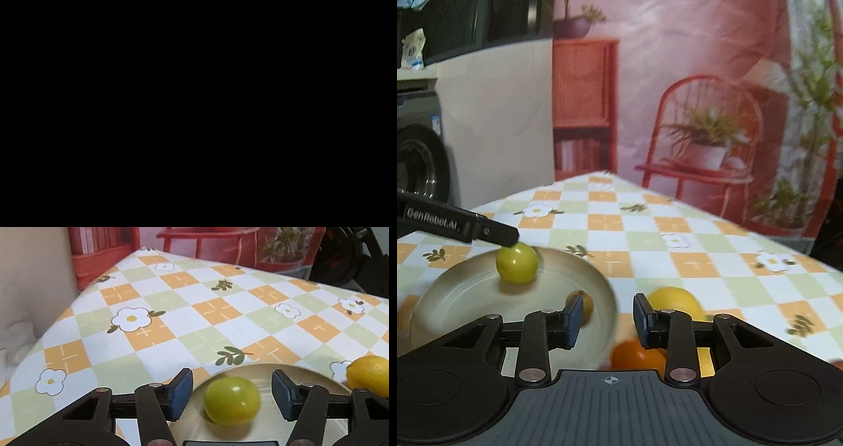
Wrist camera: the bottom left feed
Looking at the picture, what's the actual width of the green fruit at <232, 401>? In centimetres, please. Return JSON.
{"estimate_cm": 5}

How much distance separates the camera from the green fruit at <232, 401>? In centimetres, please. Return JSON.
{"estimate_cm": 19}

